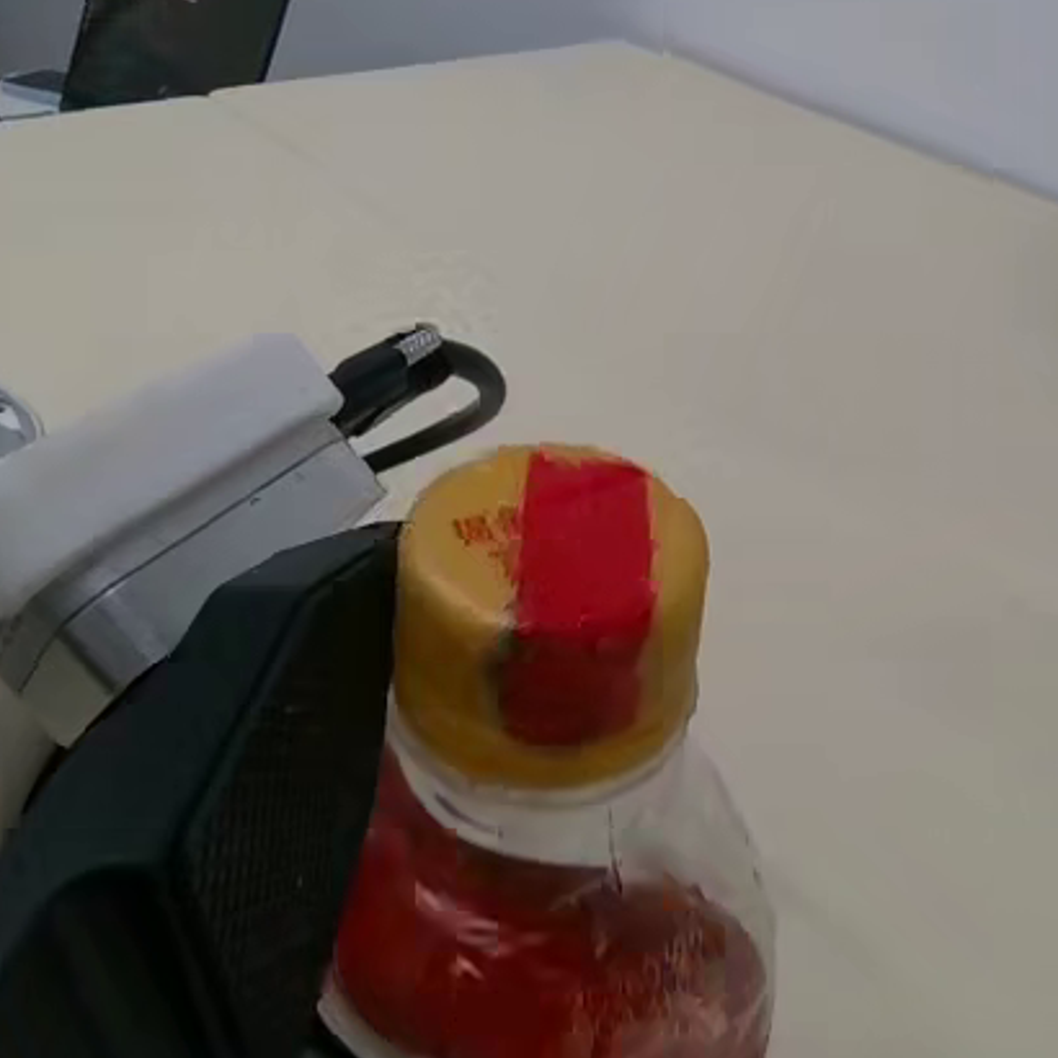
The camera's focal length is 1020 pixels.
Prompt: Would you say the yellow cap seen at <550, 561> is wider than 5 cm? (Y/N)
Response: N

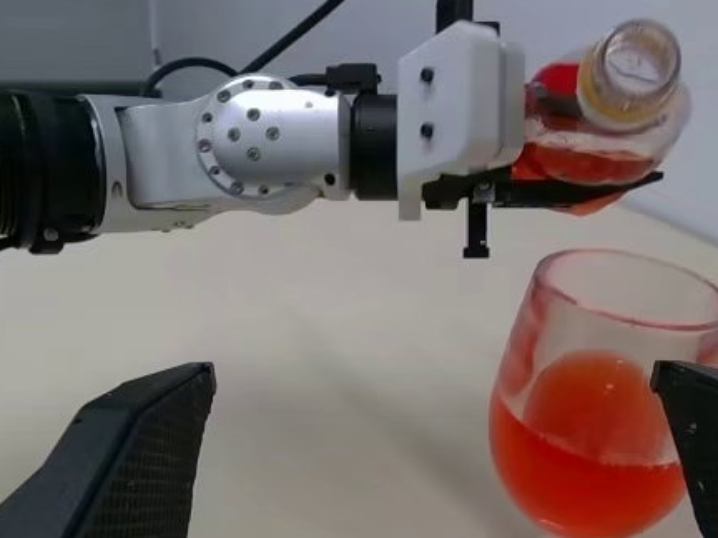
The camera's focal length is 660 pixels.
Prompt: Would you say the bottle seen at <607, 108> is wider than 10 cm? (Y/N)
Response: N

